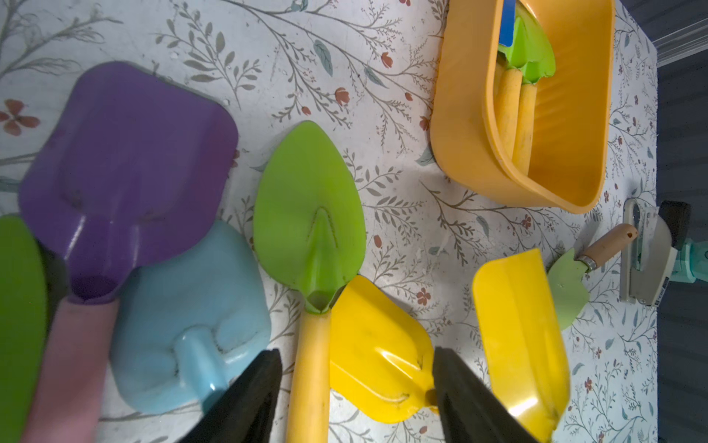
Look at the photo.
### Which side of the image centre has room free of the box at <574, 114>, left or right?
Left.

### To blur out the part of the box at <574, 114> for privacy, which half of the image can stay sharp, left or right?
Left.

